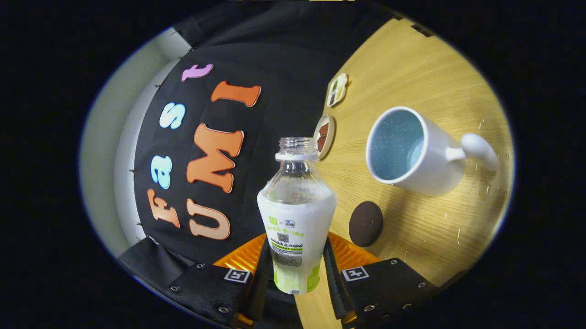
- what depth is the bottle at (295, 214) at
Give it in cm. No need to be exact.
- 9 cm
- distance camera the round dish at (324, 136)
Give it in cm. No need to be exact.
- 56 cm
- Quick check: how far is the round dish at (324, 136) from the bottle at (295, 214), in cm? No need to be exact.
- 52 cm
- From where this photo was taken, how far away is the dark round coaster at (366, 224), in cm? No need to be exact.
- 24 cm
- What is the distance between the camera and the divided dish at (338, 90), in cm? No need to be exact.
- 54 cm
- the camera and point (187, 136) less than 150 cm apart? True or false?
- true
